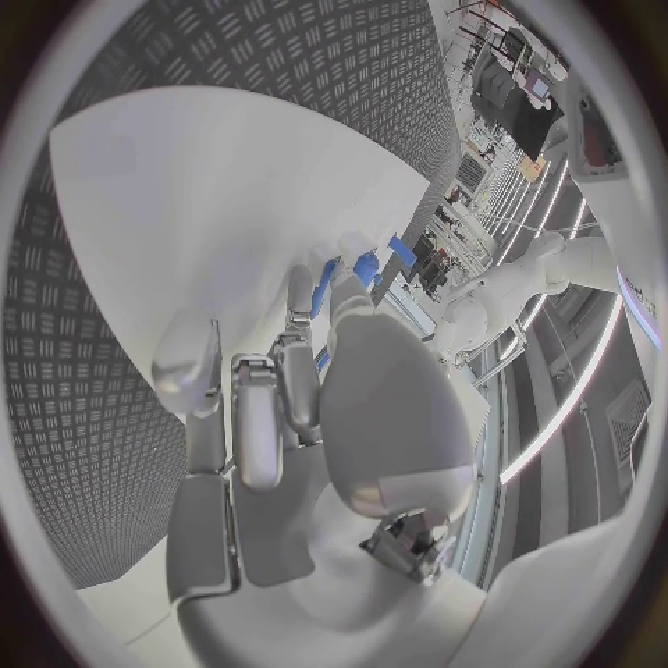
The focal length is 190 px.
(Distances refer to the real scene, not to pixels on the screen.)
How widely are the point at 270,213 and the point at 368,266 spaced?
0.093 m

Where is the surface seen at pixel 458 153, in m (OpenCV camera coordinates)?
(0.330, -0.364, 0.320)

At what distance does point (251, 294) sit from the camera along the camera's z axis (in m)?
0.096

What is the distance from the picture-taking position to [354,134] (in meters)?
0.079

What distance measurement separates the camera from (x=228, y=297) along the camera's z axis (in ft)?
0.274

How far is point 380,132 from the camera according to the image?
9.5 centimetres

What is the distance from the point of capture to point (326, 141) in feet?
0.230

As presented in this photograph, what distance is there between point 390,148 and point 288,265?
10.9 cm

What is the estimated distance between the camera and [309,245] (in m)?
0.113

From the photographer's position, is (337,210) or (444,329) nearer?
(337,210)

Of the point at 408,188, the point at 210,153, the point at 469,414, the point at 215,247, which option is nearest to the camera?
the point at 210,153

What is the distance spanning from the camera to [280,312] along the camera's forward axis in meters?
0.132

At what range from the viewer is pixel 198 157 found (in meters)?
0.038

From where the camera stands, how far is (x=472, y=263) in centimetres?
108.7

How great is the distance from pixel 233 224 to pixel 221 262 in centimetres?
1.4

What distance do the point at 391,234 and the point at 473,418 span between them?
4.569 ft

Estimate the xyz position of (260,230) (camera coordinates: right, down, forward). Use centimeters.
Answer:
(-3.0, -3.7, 7.7)

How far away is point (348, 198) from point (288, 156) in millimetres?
61

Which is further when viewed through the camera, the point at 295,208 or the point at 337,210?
the point at 337,210

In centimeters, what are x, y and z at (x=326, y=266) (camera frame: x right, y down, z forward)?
(-0.1, -3.5, 12.0)

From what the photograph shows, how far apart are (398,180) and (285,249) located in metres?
0.139

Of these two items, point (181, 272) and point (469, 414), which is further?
point (469, 414)

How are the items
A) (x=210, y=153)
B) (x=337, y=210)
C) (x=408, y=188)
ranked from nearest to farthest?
(x=210, y=153) → (x=337, y=210) → (x=408, y=188)
